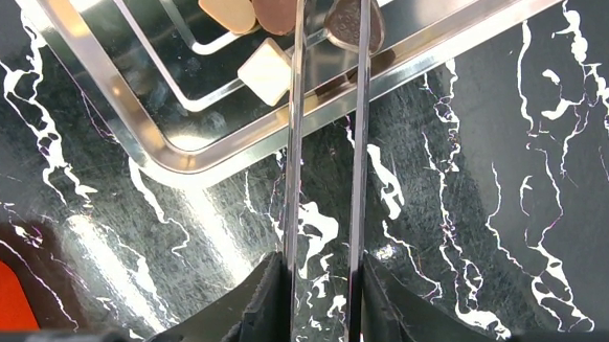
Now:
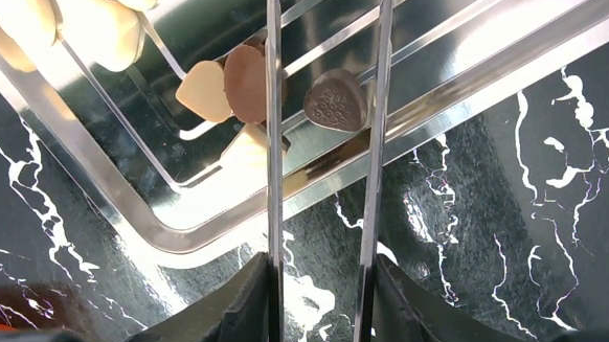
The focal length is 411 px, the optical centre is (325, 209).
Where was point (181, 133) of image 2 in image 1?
[197, 46]
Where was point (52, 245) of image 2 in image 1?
[47, 165]
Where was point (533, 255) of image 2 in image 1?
[525, 185]
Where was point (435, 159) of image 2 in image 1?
[444, 86]
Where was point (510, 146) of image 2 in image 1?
[512, 77]
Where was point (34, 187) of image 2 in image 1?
[31, 100]
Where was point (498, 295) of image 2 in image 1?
[491, 224]
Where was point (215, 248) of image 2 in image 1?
[222, 169]
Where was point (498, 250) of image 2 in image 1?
[494, 179]
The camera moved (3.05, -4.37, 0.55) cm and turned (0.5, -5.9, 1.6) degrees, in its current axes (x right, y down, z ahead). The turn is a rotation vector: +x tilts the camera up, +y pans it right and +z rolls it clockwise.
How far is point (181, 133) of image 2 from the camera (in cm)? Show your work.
Same point in image 1: (197, 46)
Lens distortion: small
Corrected for the turn = (197, 46) rotated by (-0.5, 5.9, -1.6) degrees = (238, 57)
Disparity in y = 57 - 133 = -76 px
Pixels from centre = 57 - 209 = -152 px
Depth = (focal length * move down - pixels from centre * move ahead) / disparity = (411 * (-4.37) - (-152) * 0.55) / (-76) = (-1796.07 - (-83.6)) / (-76) = -1712.47 / (-76) = 22.5 cm
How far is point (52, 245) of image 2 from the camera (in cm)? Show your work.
Same point in image 1: (47, 165)
Lens distortion: small
Corrected for the turn = (47, 165) rotated by (-0.5, 5.9, -1.6) degrees = (104, 178)
Disparity in y = 178 - 245 = -67 px
Pixels from centre = 178 - 209 = -31 px
Depth = (focal length * move down - pixels from centre * move ahead) / disparity = (411 * (-4.37) - (-31) * 0.55) / (-67) = (-1796.07 - (-17.05)) / (-67) = -1779.02 / (-67) = 26.6 cm
